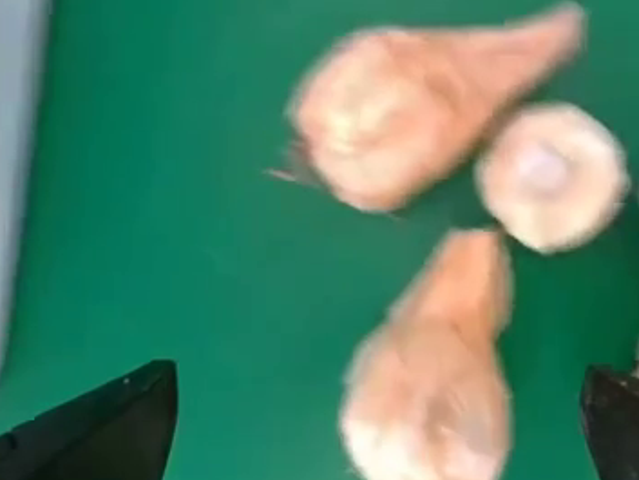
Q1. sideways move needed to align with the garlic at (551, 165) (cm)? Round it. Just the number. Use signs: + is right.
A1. 4

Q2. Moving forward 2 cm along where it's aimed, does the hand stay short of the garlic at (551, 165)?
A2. Yes

